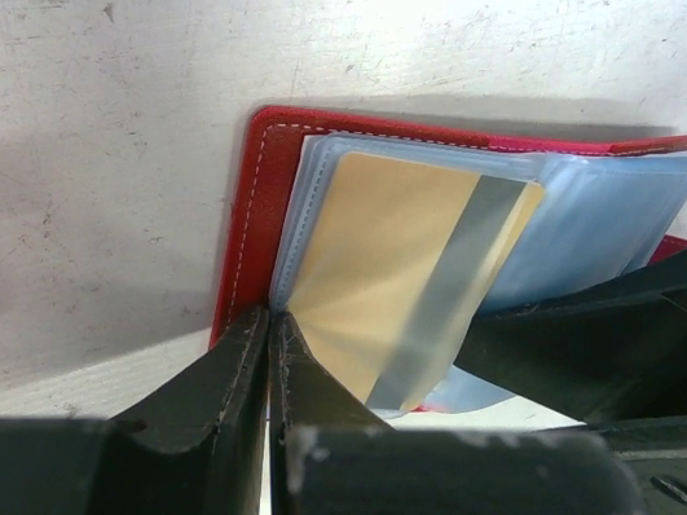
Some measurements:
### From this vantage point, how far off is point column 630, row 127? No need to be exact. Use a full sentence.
Looking through the camera, point column 630, row 127 is about 188 mm away.

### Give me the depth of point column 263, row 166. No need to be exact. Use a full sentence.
Relative to the camera, point column 263, row 166 sits at a depth of 126 mm.

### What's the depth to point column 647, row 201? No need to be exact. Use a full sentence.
Point column 647, row 201 lies at roughly 186 mm from the camera.

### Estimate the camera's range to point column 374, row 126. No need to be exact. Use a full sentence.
The distance between the lens and point column 374, row 126 is 134 mm.

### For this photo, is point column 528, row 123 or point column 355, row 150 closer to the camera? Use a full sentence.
Looking at point column 528, row 123 and point column 355, row 150, the camera sits closer to point column 355, row 150.

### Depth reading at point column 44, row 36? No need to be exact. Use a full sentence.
As far as I can tell, point column 44, row 36 is 89 mm from the camera.

